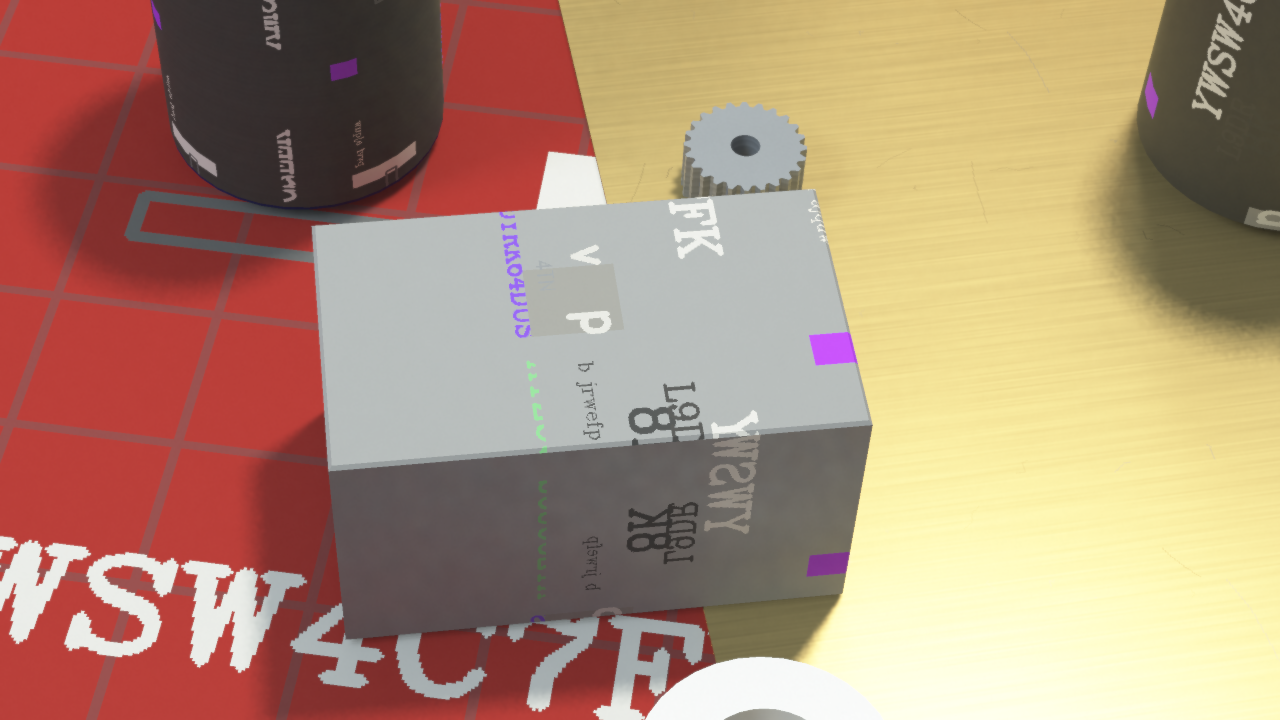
**Question:** Estimate depth: the gear at (x=742, y=153). Report lengths in centimetres. Number only.
**Answer:** 65.9

**Question:** What is the direct line distance between the spot at pixel (x=421, y=252) and the gear at (x=742, y=153) in centimetres? Number only.
**Answer:** 13.3

**Question:** Is the box at (x=587, y=411) in excess of 100 cm from the lens? Answer yes or no.
**Answer:** No

**Question:** Give me the range from the camera to the spot at pixel (x=278, y=627). Report lengths in centimetres. Number only.
**Answer:** 57.0

**Question:** What's the z-distance of the spot at pixel (x=513, y=598) from the camera in centimetres? Number only.
**Answer:** 56.3

**Question:** how far apart the spot at pixel (x=666, y=190) and the box at (x=587, y=411)
Report lengths in centimetres. Number only.
**Answer:** 14.6

**Question:** For this image, determine the depth of the spot at pixel (x=666, y=190). Report lengths in centimetres. Number only.
**Answer:** 66.1

